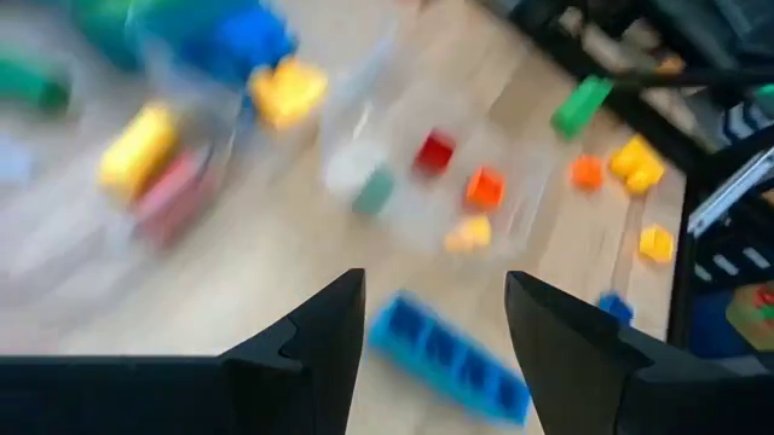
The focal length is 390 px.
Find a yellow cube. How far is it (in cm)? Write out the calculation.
Pixel: (138, 152)
Endpoints: (109, 189), (172, 115)
Span in pixels = √((172 − 109)² + (189 − 115)²) = 97 px
Real span ≈ 7.4 cm
Depth = focal length × real span / span in pixels = 390 × 7.4 / 97 = 29.8 cm
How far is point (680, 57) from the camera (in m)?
0.779
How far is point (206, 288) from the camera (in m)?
0.294
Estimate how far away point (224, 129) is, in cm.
32.6
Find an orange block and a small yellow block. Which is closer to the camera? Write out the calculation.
Orange block: pixel (485, 193), depth ≈ 40.6 cm
Small yellow block: pixel (657, 241), depth ≈ 49.2 cm
Compare the depths: 40.6 < 49.2
Closer: orange block
